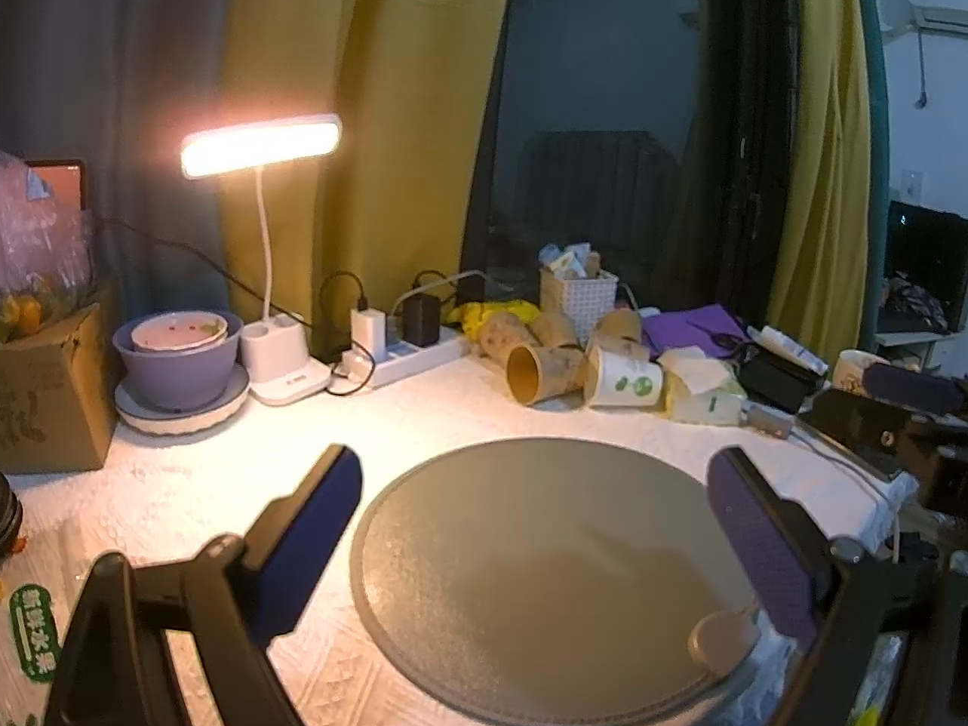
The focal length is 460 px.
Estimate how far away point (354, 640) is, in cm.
22.0
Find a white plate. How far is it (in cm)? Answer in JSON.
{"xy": [142, 416], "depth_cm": 34.6}
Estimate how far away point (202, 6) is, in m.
0.312
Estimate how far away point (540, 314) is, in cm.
68.6
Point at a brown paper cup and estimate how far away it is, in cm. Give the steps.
Pixel: (536, 372)
Endpoints: (506, 374), (577, 377)
Span in the image = sqrt((577 - 506)**2 + (377 - 374)**2) = 71 px
Real span ~ 8.7 cm
Depth = focal length * real span / span in the image = 460 * 8.7 / 71 = 56.4 cm
